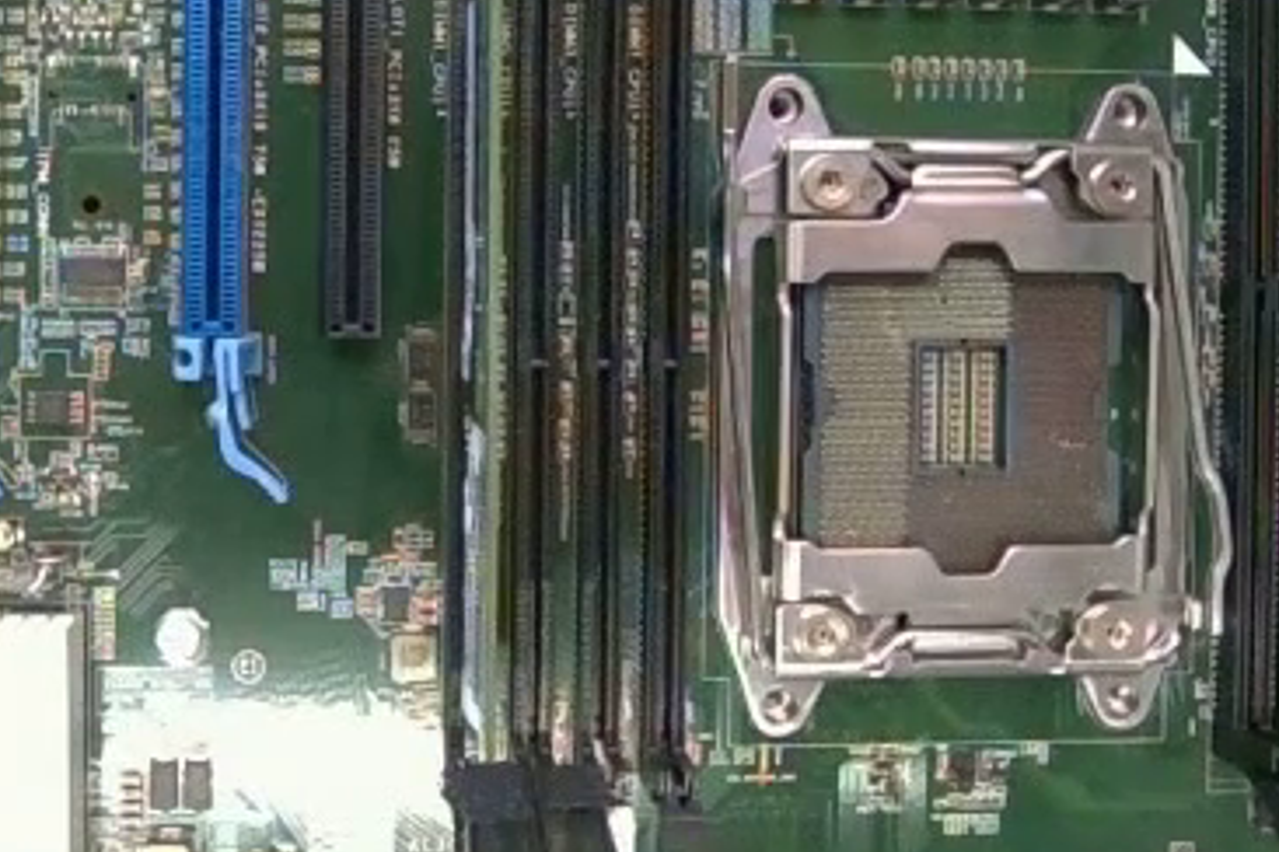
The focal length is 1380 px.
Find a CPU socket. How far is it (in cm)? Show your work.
Location: (959, 368)
Edge pixels: (973, 144), (973, 672)
Size in pixels = 672 − 144 = 528 px
Actual size ≈ 8.2 cm
Distance from the camera = focal length × actual size / size in pixels = 1380 × 8.2 / 528 = 21.4 cm
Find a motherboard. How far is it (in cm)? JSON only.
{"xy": [361, 144], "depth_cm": 21.1}
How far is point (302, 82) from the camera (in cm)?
21.2
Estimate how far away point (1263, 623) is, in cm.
21.8
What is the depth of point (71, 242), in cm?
21.0
